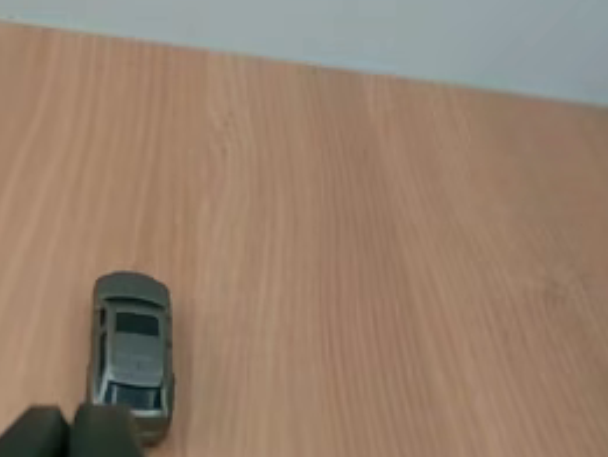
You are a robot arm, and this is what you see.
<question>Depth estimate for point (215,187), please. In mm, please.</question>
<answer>About 384 mm</answer>
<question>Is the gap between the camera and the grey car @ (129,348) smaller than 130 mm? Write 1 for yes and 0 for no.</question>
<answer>0</answer>
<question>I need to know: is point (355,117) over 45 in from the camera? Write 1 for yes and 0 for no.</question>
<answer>0</answer>
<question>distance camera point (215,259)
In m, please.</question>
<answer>About 0.346 m</answer>
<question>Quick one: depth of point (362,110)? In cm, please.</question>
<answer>About 46.4 cm</answer>
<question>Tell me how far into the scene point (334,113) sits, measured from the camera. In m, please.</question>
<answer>About 0.456 m</answer>
